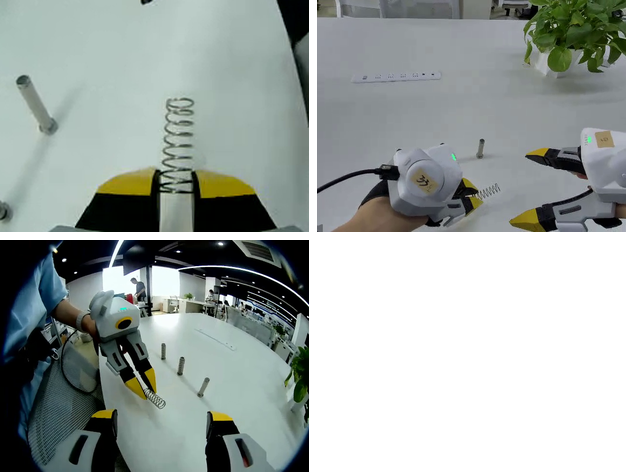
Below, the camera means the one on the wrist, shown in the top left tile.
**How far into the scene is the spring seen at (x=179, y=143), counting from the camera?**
19.9 centimetres

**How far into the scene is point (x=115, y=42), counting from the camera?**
28.4 centimetres

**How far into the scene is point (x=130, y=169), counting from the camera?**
18.6 centimetres

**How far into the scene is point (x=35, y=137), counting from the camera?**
20.4 centimetres

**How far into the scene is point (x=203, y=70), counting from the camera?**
24.8 centimetres

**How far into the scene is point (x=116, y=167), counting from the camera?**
18.8 centimetres

